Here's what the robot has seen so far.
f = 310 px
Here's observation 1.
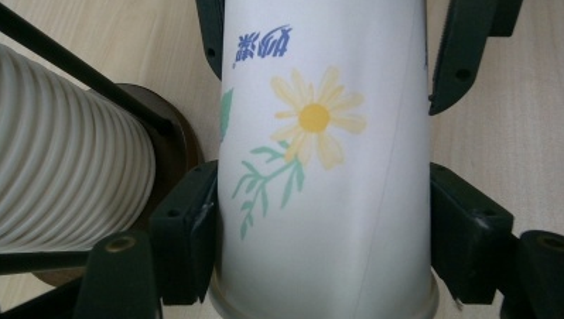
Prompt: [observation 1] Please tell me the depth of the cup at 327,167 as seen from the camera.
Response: 5.5 centimetres.

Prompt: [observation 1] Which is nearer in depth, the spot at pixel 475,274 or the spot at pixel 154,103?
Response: The spot at pixel 475,274.

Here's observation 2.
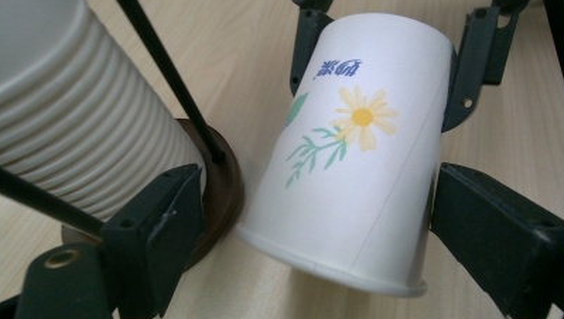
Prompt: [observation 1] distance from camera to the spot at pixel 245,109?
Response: 6.2 centimetres.

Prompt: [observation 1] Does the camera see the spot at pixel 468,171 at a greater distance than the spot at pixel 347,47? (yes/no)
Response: Yes.

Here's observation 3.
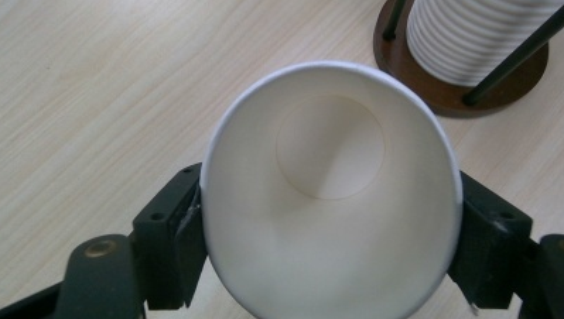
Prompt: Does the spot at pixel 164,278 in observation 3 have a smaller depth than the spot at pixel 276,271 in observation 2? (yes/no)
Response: Yes.

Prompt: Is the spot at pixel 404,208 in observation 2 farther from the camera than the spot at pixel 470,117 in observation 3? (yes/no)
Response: No.

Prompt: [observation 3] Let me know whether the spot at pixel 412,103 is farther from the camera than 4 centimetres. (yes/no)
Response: Yes.

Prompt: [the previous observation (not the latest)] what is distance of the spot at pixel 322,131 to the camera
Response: 8.9 centimetres.

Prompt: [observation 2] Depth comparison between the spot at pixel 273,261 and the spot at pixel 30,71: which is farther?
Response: The spot at pixel 273,261.

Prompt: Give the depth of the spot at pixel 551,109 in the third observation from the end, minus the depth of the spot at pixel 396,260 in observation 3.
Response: 4.3 centimetres.

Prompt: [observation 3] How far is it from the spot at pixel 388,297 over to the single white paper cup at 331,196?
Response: 4.8 centimetres.

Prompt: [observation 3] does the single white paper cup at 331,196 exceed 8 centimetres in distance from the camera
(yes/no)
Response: Yes.

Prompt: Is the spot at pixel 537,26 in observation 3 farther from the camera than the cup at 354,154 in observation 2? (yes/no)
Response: Yes.

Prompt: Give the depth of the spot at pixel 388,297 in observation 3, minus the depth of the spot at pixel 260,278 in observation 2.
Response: -7.2 centimetres.

